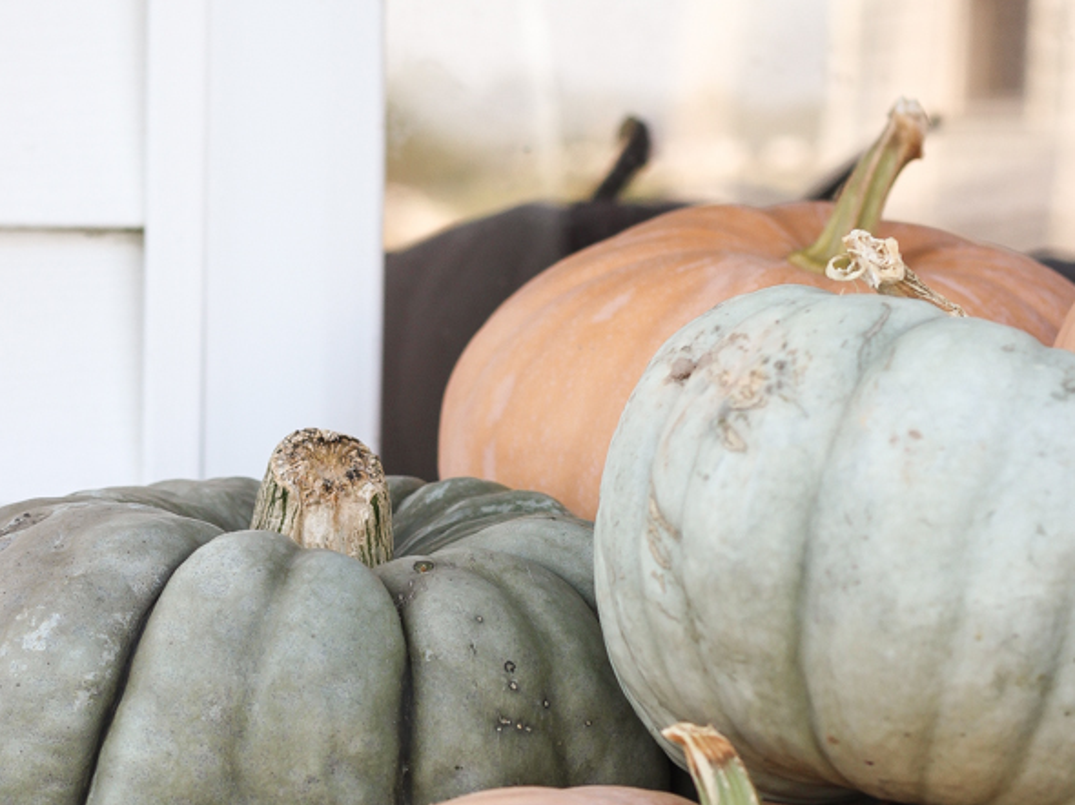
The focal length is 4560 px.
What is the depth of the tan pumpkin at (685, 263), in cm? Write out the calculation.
Opposite edges: (442, 473), (1026, 258)
True span ≈ 28.3 cm
Span in the image = √((1026 - 442)² + (473 - 258)²) = 622 px
Depth = focal length × true span / span in the image = 4560 × 28.3 / 622 = 207.5 cm
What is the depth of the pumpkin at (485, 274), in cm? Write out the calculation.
Opposite edges: (648, 127), (382, 426)
True span ≈ 20.6 cm
Span in the image = √((648 - 382)² + (426 - 127)²) = 400 px
Depth = focal length × true span / span in the image = 4560 × 20.6 / 400 = 234.8 cm
